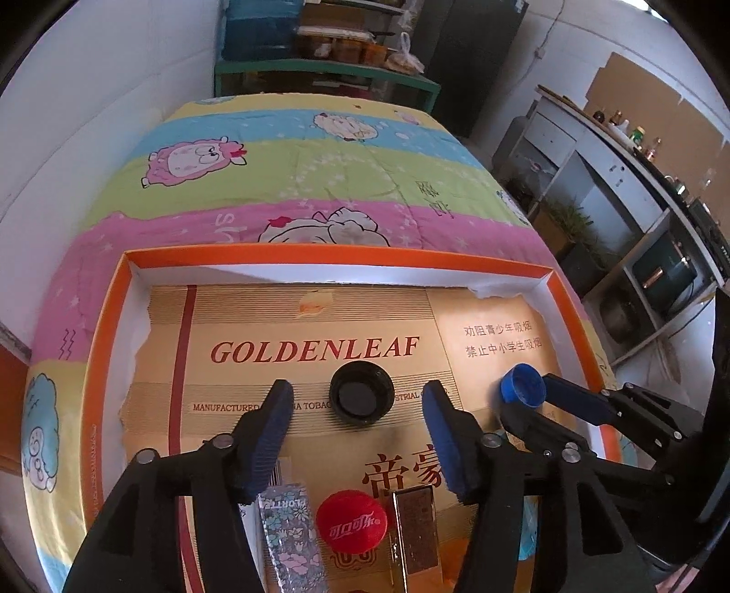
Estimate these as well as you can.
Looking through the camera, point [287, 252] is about 14 cm away.
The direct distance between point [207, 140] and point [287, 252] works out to 24 cm.
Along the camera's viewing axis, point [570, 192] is 101 cm out.
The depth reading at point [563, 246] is 99 cm.
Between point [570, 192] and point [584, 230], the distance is 21 cm.
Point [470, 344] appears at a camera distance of 17 cm.
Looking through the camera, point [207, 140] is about 25 cm away.
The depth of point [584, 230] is 97 cm.
